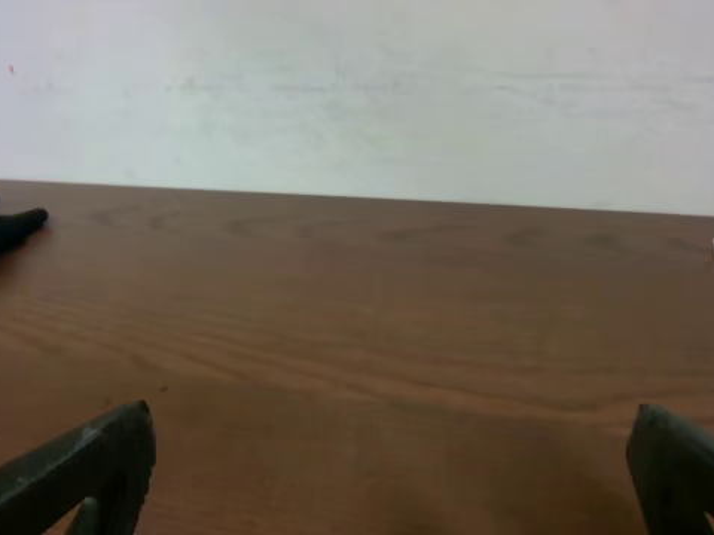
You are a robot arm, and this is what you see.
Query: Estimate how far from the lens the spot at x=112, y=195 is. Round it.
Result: 28 inches.
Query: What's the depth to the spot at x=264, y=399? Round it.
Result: 13 inches.
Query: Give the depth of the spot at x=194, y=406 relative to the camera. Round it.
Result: 13 inches.
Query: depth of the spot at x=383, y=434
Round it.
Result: 12 inches.
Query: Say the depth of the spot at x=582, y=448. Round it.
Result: 11 inches.
